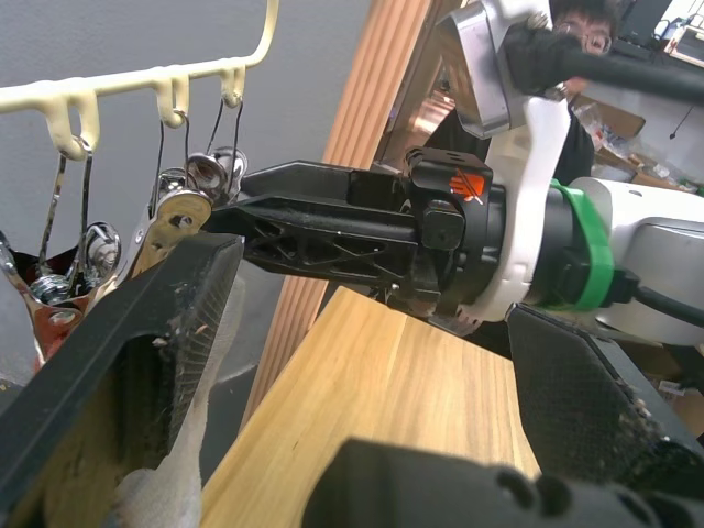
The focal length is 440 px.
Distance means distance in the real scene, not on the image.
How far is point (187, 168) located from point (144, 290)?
56mm

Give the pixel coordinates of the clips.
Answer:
(198,194)

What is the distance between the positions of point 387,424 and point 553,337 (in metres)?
0.308

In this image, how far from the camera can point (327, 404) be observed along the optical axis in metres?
0.383

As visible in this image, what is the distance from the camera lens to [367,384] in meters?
0.408

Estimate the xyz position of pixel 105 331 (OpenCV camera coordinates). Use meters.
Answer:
(-0.036, 0.010, 0.062)

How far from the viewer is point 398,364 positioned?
0.436 m

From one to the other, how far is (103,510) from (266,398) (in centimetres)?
33.8

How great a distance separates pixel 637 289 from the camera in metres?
0.139

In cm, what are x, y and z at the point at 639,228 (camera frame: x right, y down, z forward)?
(9.7, -1.2, 14.5)

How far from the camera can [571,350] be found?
0.081m

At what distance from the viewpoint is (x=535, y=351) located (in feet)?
0.302

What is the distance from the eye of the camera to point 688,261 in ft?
0.453

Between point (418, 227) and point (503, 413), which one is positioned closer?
point (418, 227)

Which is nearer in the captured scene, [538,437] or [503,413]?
[538,437]

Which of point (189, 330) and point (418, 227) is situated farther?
point (418, 227)

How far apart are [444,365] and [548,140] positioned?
34.5 cm

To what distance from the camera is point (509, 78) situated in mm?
118
